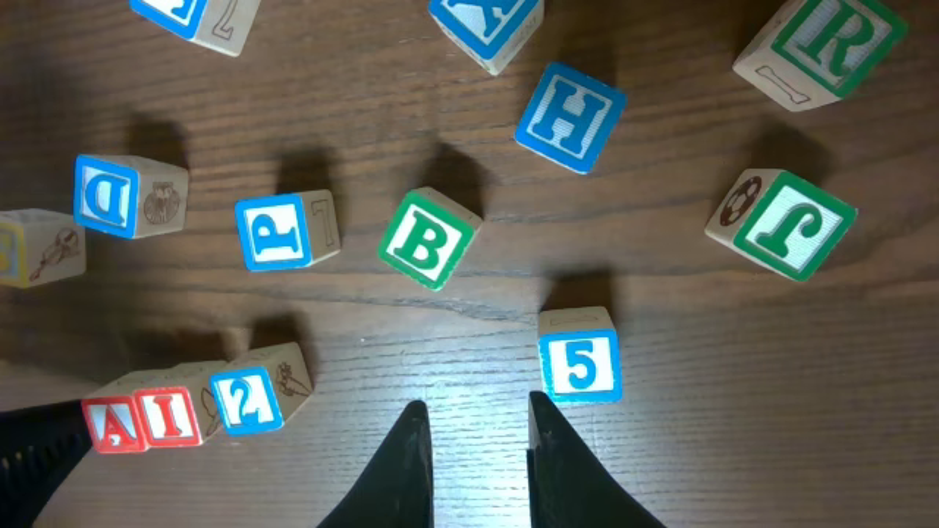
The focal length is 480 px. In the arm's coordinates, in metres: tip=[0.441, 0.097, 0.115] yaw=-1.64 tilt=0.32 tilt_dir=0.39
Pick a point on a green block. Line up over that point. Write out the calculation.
Green block: pixel (800, 220)
Spot straight below the gripper: (506, 300)
Offset right in the image ≈ 0.103 m
Offset up in the image ≈ 0.038 m
Image right, in the arm's axes = (cos(yaw), sin(yaw)) = (cos(-1.64), sin(-1.64)) = (-0.069, -0.998)
Image up, in the arm's axes = (-sin(yaw), cos(yaw)) = (0.998, -0.069)
Move = offset right * image right + offset up * image up = 0.103 * (-0.069, -0.998) + 0.038 * (0.998, -0.069) = (0.031, -0.105) m
New position = tip + move = (0.441, 0.097) + (0.031, -0.105) = (0.472, -0.008) m
Distance to move = sqrt(0.031^2 + (-0.105)^2) = 0.109 m
Already lined up (within 0.02 m)? 0.109 >= 0.02, so no
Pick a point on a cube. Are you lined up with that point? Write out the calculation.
Cube: pixel (432, 232)
Spot straight below the gripper: (506, 300)
Offset right in the image ≈ -0.026 m
Offset up in the image ≈ 0.032 m
Image right, in the arm's axes = (cos(yaw), sin(yaw)) = (cos(-1.64), sin(-1.64)) = (-0.069, -0.998)
Image up, in the arm's axes = (-sin(yaw), cos(yaw)) = (0.998, -0.069)
Move = offset right * image right + offset up * image up = -0.026 * (-0.069, -0.998) + 0.032 * (0.998, -0.069) = (0.034, 0.024) m
New position = tip + move = (0.441, 0.097) + (0.034, 0.024) = (0.475, 0.121) m
Distance to move = sqrt(0.034^2 + 0.024^2) = 0.042 m
Lined up (within 0.02 m)? 0.042 >= 0.02, so no
